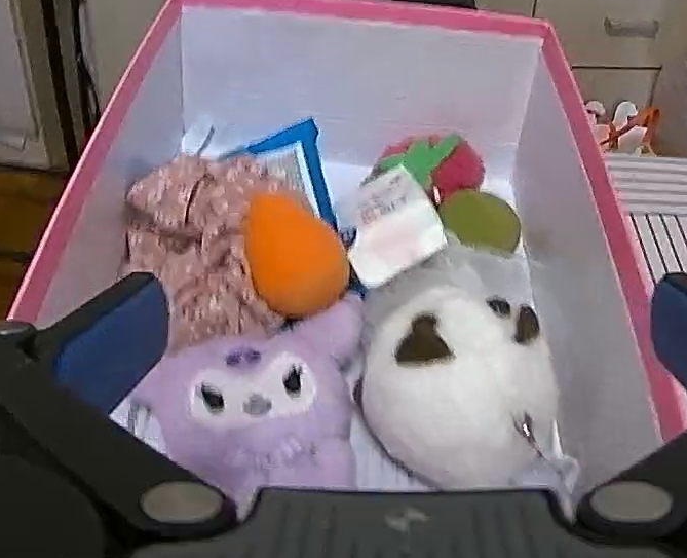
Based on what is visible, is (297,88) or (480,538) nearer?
(480,538)

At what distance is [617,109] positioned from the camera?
4.093 ft

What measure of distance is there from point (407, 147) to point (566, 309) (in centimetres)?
13.4

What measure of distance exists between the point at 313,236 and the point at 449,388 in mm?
86

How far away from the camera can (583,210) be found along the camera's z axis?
31.3 cm

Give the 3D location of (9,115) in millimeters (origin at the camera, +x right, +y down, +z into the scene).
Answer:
(-640, -282, 1339)

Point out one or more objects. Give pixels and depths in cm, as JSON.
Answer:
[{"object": "purple plush", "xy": [249, 398], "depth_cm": 28.7}, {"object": "red-green plush", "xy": [433, 160], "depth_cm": 39.3}, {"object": "white round plush", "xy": [459, 377], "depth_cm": 26.3}, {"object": "pink box", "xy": [596, 258], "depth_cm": 29.7}, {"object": "orange carrot plush", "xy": [295, 254], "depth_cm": 30.5}]

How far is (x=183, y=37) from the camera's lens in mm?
394

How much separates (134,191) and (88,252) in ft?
0.171

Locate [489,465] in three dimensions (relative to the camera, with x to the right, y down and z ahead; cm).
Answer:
(5.0, 6.7, 26.3)

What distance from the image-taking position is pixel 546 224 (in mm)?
369

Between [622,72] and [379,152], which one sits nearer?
[379,152]

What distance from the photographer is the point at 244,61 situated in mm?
403

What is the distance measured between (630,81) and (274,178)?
1.080m

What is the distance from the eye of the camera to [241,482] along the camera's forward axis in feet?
0.906

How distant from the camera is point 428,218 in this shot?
31.8cm

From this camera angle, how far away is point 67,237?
0.263m

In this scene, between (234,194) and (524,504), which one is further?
(234,194)
